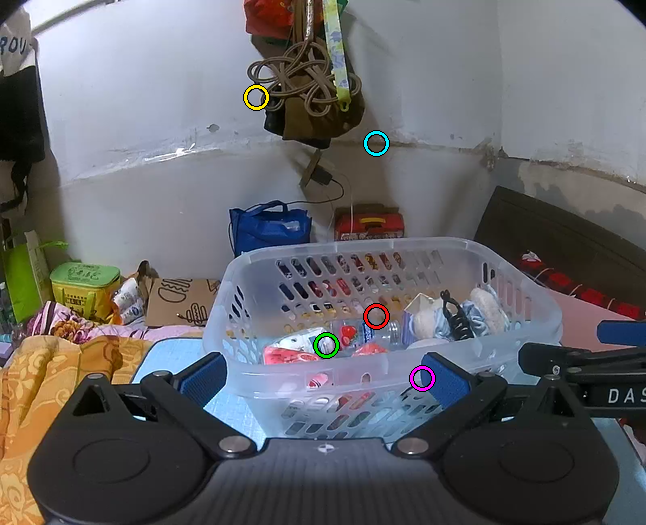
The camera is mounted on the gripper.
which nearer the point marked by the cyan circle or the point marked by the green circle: The point marked by the green circle.
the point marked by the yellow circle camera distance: 0.78 m.
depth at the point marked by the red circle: 0.34 m.
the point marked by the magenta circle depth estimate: 0.14 m.
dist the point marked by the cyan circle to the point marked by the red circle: 0.82 m.
